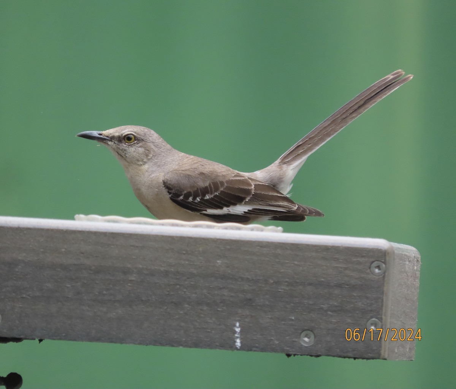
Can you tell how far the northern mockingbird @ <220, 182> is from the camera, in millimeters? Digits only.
502

